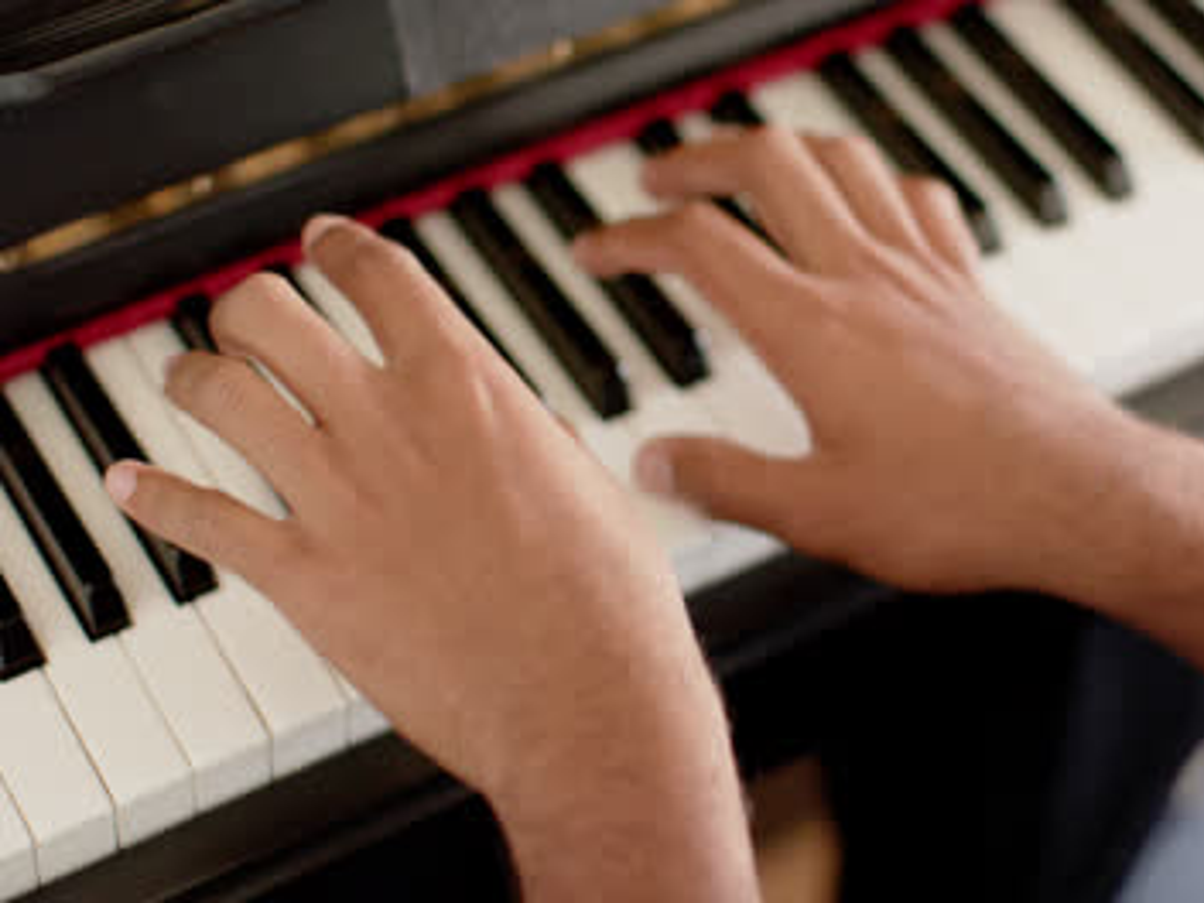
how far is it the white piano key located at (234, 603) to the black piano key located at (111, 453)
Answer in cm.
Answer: approximately 6.3 cm
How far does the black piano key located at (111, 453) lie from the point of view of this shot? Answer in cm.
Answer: approximately 79.0 cm
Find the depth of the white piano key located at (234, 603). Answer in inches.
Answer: approximately 30.3 in
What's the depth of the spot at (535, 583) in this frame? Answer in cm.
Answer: approximately 72.7 cm
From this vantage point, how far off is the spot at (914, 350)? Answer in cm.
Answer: approximately 79.6 cm
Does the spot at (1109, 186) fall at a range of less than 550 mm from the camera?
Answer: no
